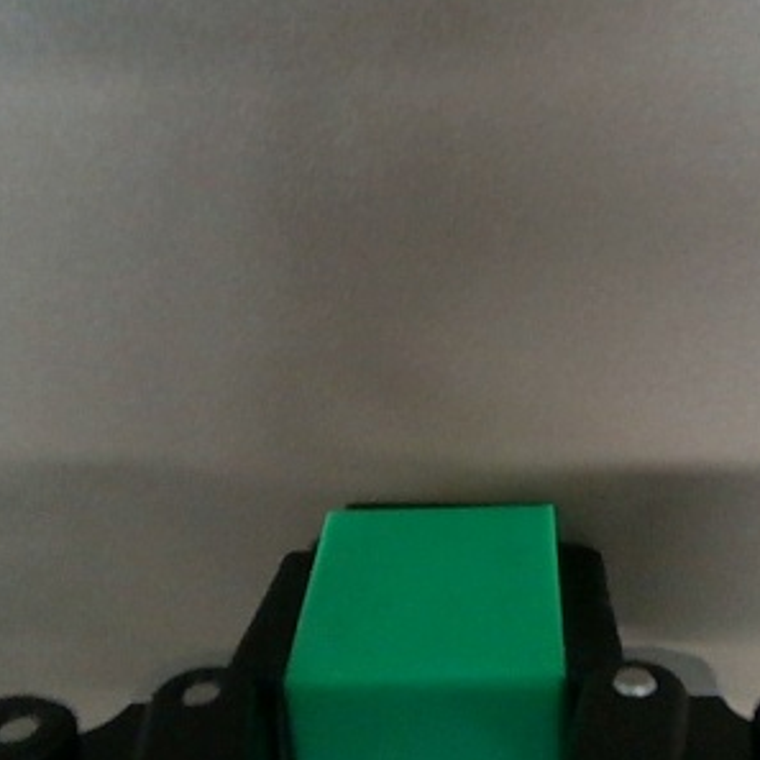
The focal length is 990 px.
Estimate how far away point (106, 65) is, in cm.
12.6
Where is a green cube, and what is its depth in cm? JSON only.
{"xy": [426, 679], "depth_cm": 11.7}
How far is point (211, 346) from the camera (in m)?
0.14
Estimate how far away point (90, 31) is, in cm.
12.4
